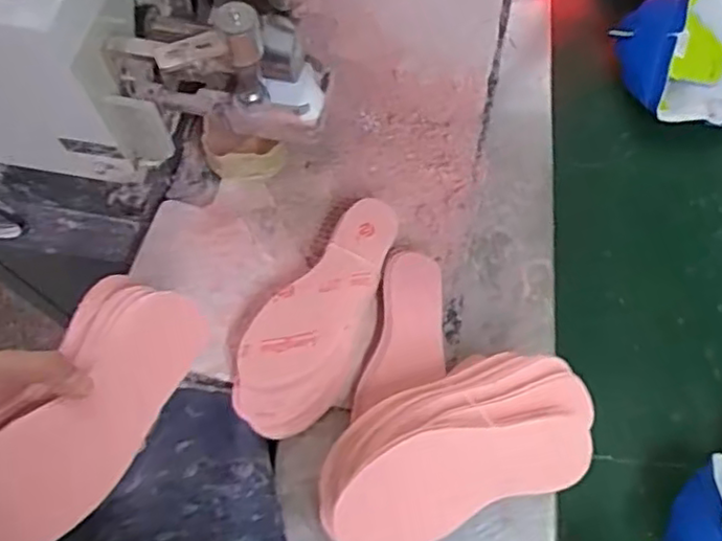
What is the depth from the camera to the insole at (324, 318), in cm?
59.4
